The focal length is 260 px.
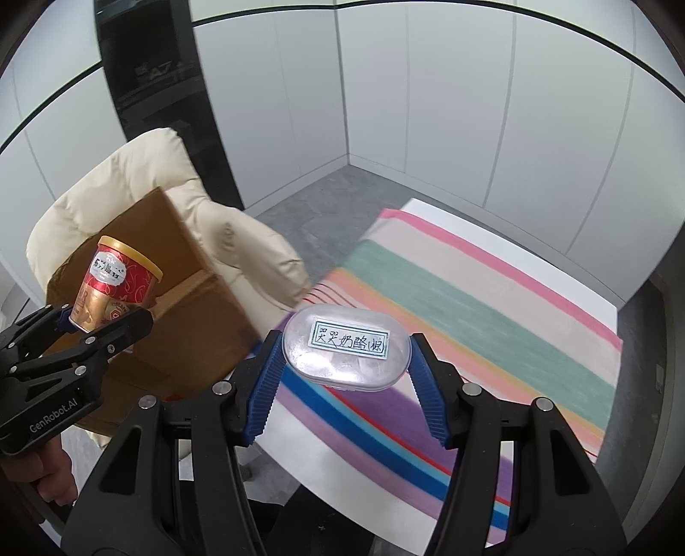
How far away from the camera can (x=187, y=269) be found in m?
0.491

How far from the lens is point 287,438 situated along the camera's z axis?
27.4cm

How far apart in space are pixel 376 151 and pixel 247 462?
1.557 meters

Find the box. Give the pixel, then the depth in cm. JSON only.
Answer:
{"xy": [180, 317], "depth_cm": 22.4}

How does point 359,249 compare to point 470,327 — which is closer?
point 470,327

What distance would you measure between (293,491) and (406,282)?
25.79 inches

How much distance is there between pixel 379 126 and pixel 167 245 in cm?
122.9

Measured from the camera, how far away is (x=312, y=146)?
1.343m

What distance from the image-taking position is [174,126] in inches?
30.10

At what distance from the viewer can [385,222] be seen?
0.523 metres

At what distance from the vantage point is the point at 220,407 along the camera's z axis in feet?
0.206

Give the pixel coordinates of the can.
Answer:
(116, 285)

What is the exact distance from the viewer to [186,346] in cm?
25.0

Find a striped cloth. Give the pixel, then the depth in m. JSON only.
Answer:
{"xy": [471, 308], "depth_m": 0.374}

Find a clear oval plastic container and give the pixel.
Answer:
(347, 349)

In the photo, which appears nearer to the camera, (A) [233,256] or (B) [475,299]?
(B) [475,299]

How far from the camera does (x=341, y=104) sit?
1.301 meters

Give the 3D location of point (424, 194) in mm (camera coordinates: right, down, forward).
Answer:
(435, -409, 1347)

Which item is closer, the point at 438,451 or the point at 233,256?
the point at 438,451

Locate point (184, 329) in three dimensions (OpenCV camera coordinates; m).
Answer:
(-0.168, 0.063, 0.236)

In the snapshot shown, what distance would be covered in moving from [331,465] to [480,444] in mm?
281
